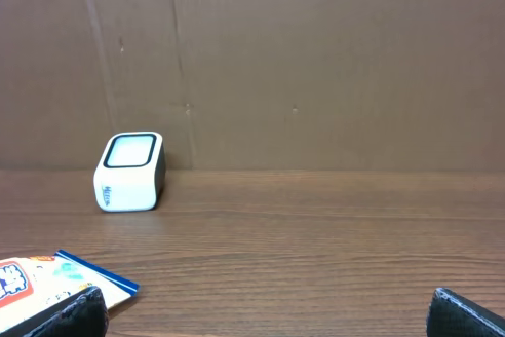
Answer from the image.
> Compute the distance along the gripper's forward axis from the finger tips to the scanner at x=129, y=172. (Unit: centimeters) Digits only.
37.9
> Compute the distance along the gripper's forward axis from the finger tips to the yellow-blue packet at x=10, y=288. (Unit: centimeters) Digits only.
15.2
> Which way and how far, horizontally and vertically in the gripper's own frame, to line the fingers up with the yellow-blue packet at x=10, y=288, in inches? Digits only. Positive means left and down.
(8.8, 5.2)
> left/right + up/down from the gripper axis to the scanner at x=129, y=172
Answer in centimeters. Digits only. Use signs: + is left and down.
(20.2, 11.7)
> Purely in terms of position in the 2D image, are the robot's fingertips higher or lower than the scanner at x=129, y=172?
lower
